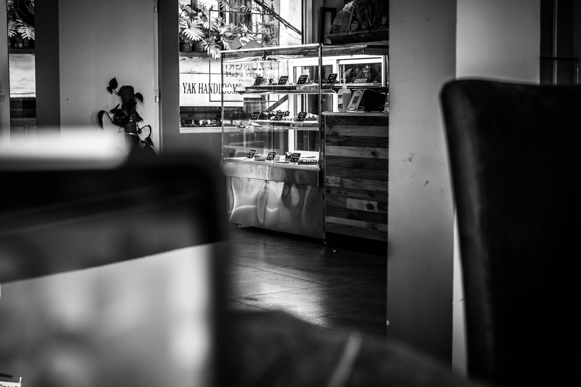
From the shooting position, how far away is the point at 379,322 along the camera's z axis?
146 inches

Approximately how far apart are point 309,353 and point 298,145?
6.51 metres

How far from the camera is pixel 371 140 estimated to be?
18.3 feet

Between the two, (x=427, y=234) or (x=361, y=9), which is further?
(x=361, y=9)

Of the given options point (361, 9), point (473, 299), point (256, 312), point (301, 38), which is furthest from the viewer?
point (301, 38)

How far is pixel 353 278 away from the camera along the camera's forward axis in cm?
485

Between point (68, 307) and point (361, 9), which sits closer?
point (68, 307)

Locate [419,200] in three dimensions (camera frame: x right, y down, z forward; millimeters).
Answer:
(529, 27, 2713)

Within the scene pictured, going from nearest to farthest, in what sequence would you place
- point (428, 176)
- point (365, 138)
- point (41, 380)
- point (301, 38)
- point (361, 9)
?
point (41, 380)
point (428, 176)
point (365, 138)
point (361, 9)
point (301, 38)

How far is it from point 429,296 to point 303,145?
4523 mm

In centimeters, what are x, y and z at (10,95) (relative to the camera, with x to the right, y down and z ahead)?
(-354, -124, 825)

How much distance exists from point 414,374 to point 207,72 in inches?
348

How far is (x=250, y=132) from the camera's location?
23.4 ft

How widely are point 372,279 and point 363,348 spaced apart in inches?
169

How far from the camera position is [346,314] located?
386cm

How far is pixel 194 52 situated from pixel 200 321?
345 inches

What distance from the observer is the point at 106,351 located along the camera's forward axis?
55 cm

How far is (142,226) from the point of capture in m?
0.56

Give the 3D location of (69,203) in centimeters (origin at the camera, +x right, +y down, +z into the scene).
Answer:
(-18, 1, 53)

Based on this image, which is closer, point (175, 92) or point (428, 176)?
point (428, 176)

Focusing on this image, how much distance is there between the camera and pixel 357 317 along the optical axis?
3.81 m

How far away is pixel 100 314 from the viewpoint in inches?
21.6

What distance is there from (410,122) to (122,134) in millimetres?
4352
